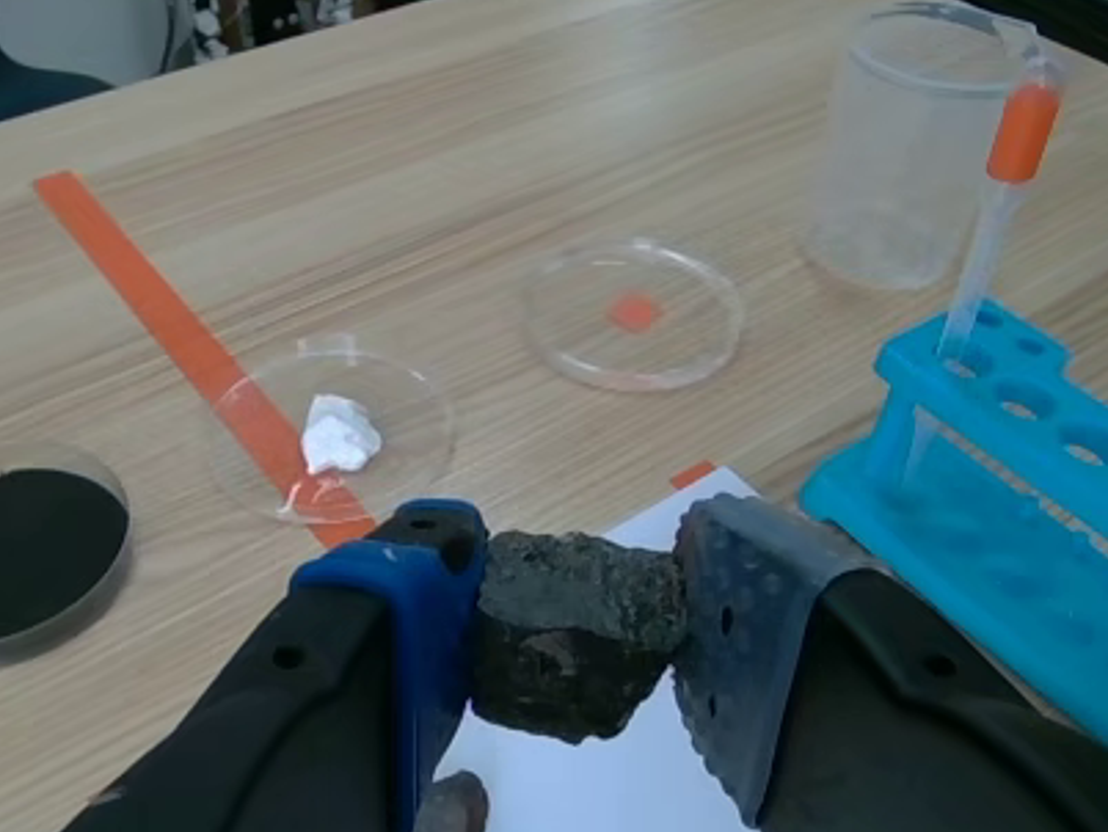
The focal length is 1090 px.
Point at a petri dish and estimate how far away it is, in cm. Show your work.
Position in the image: (629, 312)
Edges: (525, 315), (742, 315)
Size in pixels = 742 - 525 = 217 px
Physical size: about 9.0 cm
Depth = focal length * physical size / size in pixels = 1090 * 9.0 / 217 = 45.2 cm
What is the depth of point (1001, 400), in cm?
32.0
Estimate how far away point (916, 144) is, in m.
0.42
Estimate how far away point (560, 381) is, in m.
0.42
